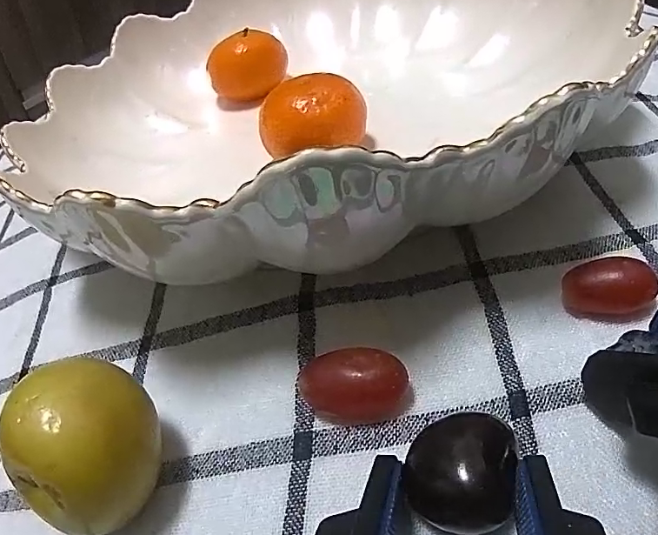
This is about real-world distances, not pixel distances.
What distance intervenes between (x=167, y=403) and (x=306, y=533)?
0.07 metres

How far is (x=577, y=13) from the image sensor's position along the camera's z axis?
0.21 metres

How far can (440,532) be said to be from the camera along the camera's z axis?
11.3 cm

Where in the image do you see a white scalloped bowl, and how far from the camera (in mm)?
(327,240), 134 mm

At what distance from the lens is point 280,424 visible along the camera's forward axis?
0.15 meters

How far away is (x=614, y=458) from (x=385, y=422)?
6.2cm

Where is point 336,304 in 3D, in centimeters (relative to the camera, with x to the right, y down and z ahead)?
(0.3, 1.2, 17.6)

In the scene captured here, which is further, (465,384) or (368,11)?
(368,11)

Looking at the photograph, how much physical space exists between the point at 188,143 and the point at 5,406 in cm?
18.2

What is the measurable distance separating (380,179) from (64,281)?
173 millimetres

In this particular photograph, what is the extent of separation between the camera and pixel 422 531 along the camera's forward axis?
114 mm

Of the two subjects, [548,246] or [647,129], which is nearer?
[548,246]

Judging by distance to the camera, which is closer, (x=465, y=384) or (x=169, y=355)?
(x=465, y=384)

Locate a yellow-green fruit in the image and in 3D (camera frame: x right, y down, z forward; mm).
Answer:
(79,446), at (-62, 39, 113)

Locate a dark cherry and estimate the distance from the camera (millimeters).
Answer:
[461,475], 103 millimeters

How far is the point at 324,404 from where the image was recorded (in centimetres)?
13.8

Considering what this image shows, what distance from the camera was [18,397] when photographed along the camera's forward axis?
4.73 inches

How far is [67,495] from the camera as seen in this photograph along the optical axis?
11.1 centimetres

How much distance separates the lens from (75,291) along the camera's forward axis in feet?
0.71

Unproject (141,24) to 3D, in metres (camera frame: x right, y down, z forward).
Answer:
(-0.121, -0.148, 0.290)
